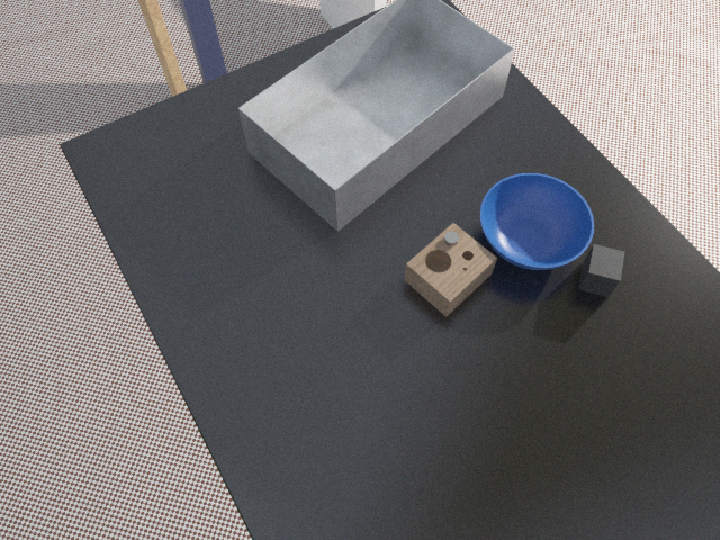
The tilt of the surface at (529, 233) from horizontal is 0 degrees.
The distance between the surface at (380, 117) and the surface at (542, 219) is 29 cm.
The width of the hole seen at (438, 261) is 3 cm.
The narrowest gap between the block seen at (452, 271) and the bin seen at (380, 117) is 12 cm.
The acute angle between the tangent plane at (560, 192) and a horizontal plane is 67 degrees.
